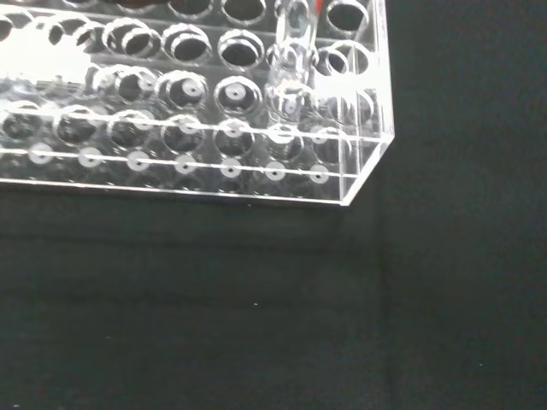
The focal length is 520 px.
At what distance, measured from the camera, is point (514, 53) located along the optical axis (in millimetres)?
343

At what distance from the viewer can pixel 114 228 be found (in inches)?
10.33

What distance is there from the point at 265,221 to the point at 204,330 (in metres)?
0.064

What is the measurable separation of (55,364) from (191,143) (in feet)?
0.383

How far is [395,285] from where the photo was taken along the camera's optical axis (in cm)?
27.0

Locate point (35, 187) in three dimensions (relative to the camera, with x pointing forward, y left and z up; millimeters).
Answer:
(266, 121, 9)

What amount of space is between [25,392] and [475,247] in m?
0.232

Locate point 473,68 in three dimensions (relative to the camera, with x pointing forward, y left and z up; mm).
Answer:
(333, -125, 87)

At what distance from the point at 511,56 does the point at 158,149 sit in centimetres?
23.9

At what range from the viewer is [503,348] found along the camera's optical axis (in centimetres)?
26.5

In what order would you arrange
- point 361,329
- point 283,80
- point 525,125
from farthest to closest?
point 525,125, point 361,329, point 283,80

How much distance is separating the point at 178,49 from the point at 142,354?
0.144 metres

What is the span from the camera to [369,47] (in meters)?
0.240

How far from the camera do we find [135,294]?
251 mm

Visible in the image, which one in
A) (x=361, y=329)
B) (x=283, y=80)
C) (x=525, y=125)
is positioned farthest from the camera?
(x=525, y=125)

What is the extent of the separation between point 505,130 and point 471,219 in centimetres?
6.7

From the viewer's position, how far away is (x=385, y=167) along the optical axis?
0.297 m

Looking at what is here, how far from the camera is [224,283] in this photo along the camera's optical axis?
259 mm

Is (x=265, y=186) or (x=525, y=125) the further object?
(x=525, y=125)

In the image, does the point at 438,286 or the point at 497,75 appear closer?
the point at 438,286

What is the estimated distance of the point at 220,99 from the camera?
0.798ft

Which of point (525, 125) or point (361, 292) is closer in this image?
point (361, 292)

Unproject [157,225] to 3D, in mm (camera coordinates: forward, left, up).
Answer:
(266, 60, -10)
